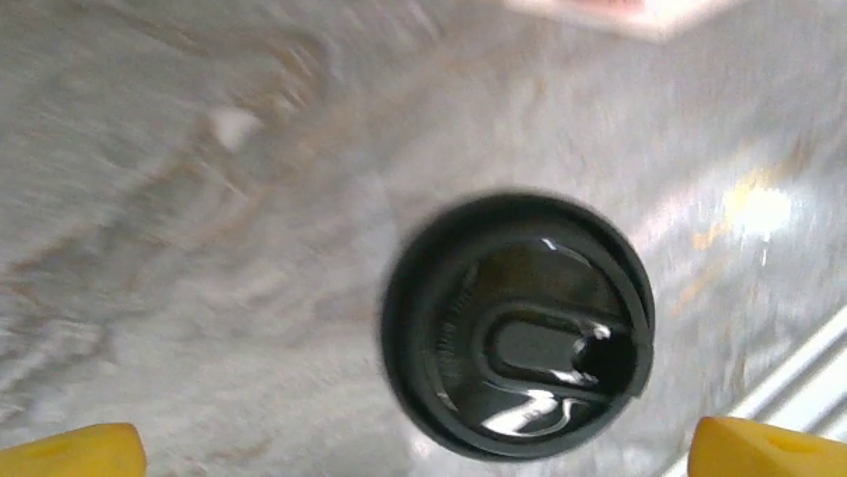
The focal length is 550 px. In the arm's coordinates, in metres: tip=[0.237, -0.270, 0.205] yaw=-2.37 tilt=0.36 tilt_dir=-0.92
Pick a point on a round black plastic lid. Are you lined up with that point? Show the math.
Round black plastic lid: at (518, 327)
Where the gripper would land: (401, 341)
Offset right in the picture ~ 0.034 m
Offset up in the picture ~ 0.005 m
Picture right, in the arm's axes = (cos(yaw), sin(yaw)) = (cos(-2.37), sin(-2.37)) = (-0.717, -0.697)
Picture up, in the arm's axes = (-sin(yaw), cos(yaw)) = (0.697, -0.717)
Move = offset right * picture right + offset up * picture up = 0.034 * (-0.717, -0.697) + 0.005 * (0.697, -0.717) = (-0.021, -0.027) m
Target = tip + move = (0.237, -0.270) + (-0.021, -0.027) = (0.216, -0.297) m
Length of the move = sqrt((-0.021)**2 + (-0.027)**2) = 0.034 m
Lined up (within 0.02 m)? 0.034 >= 0.02, so no
